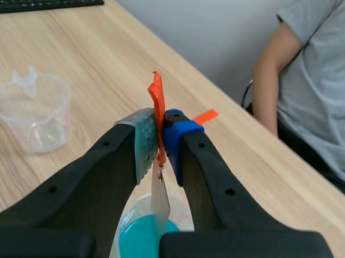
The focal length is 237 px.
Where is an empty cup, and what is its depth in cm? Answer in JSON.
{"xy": [32, 113], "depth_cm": 39.1}
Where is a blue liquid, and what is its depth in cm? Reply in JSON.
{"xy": [145, 238], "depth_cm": 27.7}
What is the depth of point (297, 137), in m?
0.669
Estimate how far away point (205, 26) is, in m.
0.889
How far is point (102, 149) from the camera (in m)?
0.084
